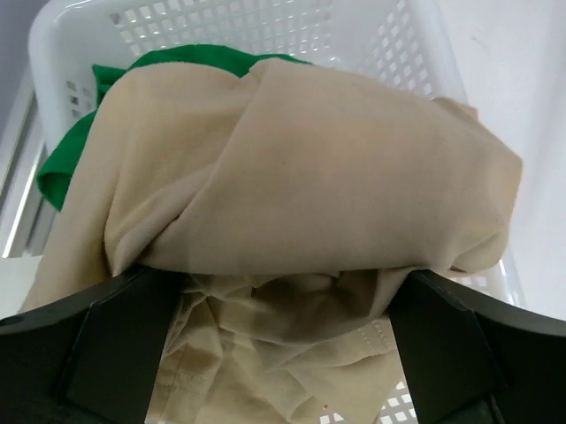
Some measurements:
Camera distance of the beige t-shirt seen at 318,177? approximately 10.4 centimeters
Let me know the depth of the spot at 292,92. approximately 10.9 centimeters
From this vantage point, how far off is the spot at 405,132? approximately 11.1 centimeters
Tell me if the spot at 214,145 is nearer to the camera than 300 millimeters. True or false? true
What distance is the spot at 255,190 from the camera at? approximately 10.2 centimeters
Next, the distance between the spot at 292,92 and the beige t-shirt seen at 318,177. approximately 2.9 centimeters
